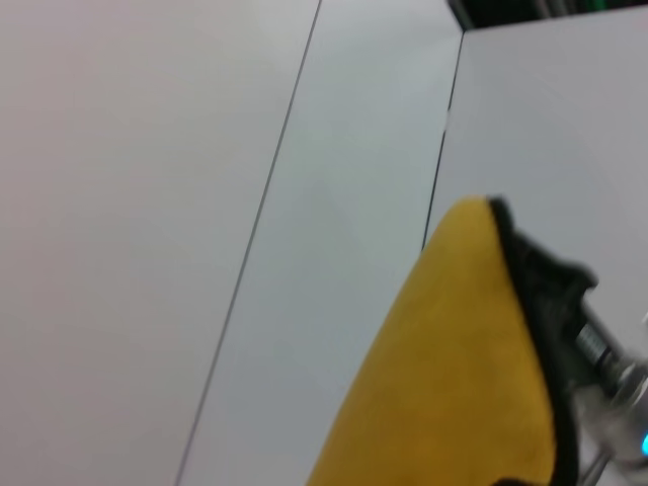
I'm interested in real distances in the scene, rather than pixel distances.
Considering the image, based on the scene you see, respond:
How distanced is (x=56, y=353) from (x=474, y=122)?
0.86 m

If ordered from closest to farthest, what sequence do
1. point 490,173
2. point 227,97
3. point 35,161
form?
point 35,161
point 227,97
point 490,173

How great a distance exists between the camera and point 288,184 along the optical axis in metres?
0.75

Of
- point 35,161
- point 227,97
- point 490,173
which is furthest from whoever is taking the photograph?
point 490,173

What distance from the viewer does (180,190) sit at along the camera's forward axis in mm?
605

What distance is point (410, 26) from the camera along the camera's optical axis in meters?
1.05

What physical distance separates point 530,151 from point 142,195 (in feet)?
2.38

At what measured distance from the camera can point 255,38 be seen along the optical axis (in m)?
0.71

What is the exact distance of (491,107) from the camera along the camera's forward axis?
1.13 m

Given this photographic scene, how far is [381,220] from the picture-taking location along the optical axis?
0.94m

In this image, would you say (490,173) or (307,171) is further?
(490,173)

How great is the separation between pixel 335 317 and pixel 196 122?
33.2cm

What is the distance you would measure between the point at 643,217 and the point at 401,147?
37.7 cm

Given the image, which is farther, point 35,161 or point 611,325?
point 611,325

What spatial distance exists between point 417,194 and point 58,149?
666mm

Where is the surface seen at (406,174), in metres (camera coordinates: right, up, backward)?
(0.147, 0.117, -1.016)

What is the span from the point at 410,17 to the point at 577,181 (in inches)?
15.29

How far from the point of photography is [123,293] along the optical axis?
0.55 m

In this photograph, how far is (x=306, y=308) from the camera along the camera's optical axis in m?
0.77

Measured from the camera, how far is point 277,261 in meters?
0.73

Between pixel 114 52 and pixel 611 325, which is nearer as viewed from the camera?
pixel 114 52

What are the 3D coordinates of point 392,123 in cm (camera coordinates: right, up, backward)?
(11.9, 19.5, -98.2)

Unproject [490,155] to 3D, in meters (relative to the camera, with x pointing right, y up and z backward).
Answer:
(0.303, 0.158, -1.085)
